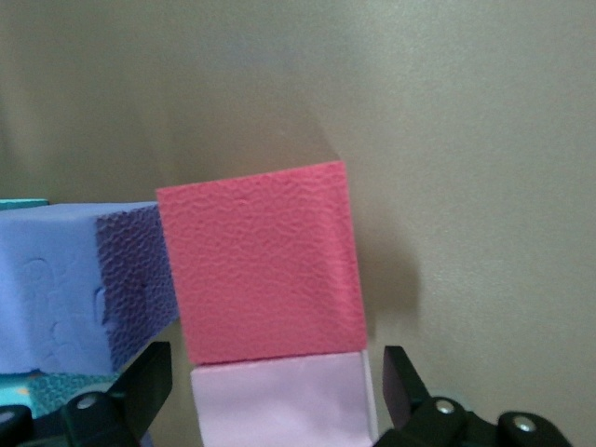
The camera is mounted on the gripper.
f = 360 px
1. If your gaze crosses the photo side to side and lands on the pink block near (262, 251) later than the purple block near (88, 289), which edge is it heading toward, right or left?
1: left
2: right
2
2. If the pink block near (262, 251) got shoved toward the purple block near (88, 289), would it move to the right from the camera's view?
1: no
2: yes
1
